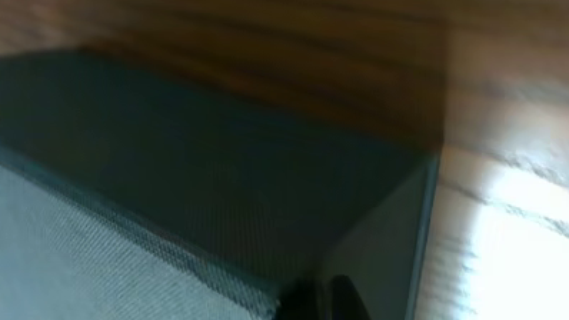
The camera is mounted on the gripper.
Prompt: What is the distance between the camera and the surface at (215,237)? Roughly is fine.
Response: 10 centimetres

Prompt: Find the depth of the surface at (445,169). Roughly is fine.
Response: 14 centimetres

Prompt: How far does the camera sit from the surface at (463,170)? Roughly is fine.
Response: 14 centimetres

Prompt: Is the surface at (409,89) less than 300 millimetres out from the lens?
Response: yes

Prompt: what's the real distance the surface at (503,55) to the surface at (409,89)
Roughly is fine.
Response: 3 centimetres

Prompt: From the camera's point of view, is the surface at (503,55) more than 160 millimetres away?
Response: no

